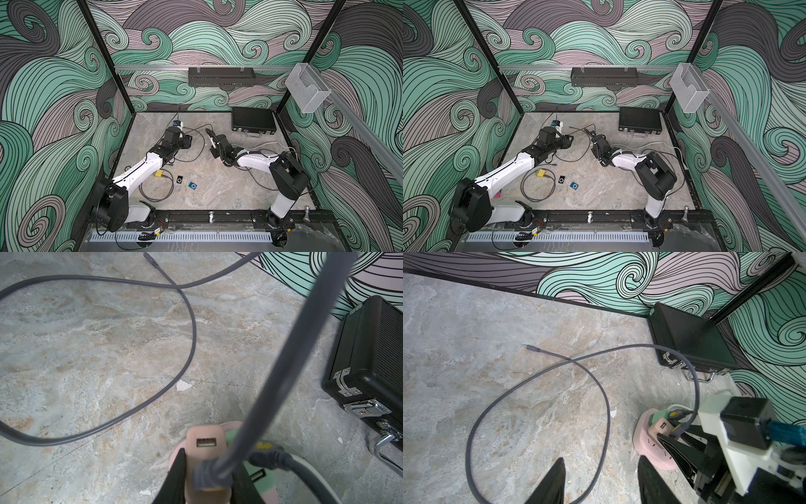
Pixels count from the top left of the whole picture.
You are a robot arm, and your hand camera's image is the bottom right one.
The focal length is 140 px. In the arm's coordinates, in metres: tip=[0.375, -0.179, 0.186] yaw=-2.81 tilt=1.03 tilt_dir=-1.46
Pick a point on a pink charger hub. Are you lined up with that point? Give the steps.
Pink charger hub: at (649, 448)
Where the gripper would land if lowered straight down: (566, 464)
Error right in the picture ≈ 0.155 m
Error up in the picture ≈ 0.025 m
Picture right, in the arm's axes = (cos(yaw), sin(yaw)) = (cos(-2.81), sin(-2.81)) = (-0.946, -0.326)
Picture up, in the arm's axes = (-sin(yaw), cos(yaw)) = (0.326, -0.946)
Move = error right * picture right + error up * picture up = 0.155 * (-0.946, -0.326) + 0.025 * (0.326, -0.946) = (-0.138, -0.074) m
Target = tip + move = (0.375, -0.179) + (-0.138, -0.074) = (0.237, -0.253) m
Length of the move = sqrt((-0.138)^2 + (-0.074)^2) = 0.157 m
Lined up (within 0.02 m)? 0.157 >= 0.02, so no
